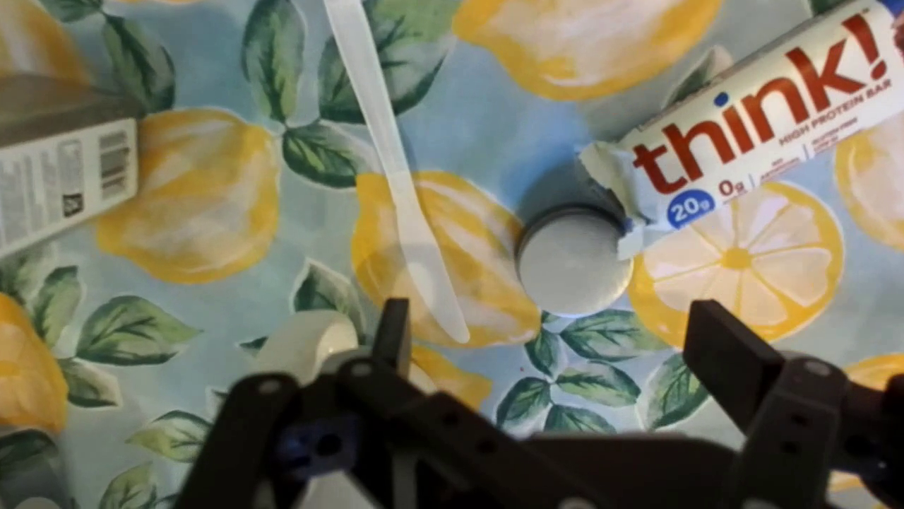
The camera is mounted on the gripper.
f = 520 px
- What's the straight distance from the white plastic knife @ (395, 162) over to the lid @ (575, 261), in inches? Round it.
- roughly 3 inches
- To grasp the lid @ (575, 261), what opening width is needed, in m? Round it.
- It's about 0.04 meters across.
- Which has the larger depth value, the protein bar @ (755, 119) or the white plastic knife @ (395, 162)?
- The white plastic knife, it's more distant.
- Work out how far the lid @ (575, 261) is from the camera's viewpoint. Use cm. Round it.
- Roughly 20 centimeters from the viewpoint.
